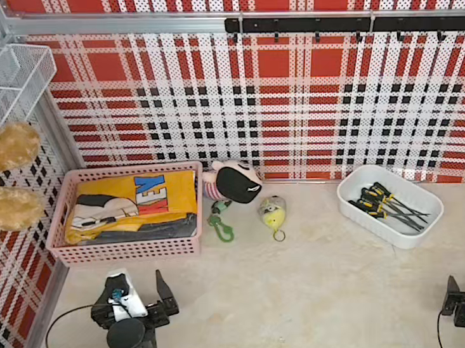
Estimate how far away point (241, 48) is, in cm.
98.6
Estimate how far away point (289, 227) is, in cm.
116.5
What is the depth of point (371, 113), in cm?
113.7
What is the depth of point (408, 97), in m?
1.096
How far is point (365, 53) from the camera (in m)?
0.997
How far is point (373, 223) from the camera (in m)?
1.092
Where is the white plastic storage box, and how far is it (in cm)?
(401, 211), 117.9 cm
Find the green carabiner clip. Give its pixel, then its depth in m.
(226, 233), 1.136 m
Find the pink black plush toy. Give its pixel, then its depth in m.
(226, 180), 1.095 m
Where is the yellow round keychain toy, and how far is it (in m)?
(272, 208), 1.125 m
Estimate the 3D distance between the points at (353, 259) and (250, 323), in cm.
28.7
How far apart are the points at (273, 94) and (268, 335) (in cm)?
54.9
